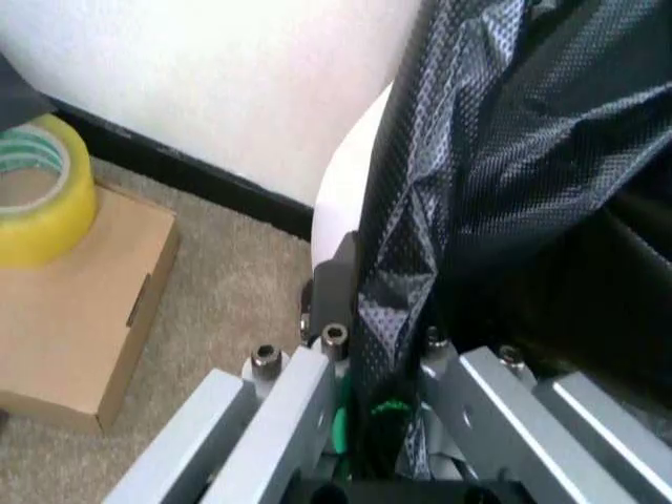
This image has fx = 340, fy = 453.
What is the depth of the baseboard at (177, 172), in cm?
46.0
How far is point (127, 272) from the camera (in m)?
0.351
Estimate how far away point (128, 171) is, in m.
0.472
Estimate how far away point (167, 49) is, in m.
0.361
